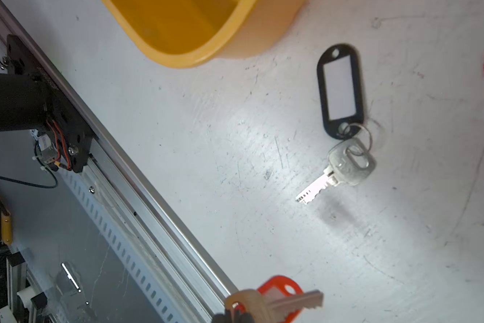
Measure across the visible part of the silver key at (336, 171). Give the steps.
Actual size ≈ 5.4 cm
Opposite edges: (296, 200), (367, 150)
Apparent size = √((367 − 296)² + (200 − 150)²) = 87 px
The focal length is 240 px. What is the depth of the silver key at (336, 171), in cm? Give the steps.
Distance from the camera = focal length × actual size / apparent size = 240 × 5.4 / 87 = 14.9 cm
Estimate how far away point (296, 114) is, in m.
0.159
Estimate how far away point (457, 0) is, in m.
0.108
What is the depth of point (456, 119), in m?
0.118
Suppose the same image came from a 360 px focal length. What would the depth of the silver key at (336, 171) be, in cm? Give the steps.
Distance from the camera = focal length × actual size / apparent size = 360 × 5.4 / 87 = 22.3 cm
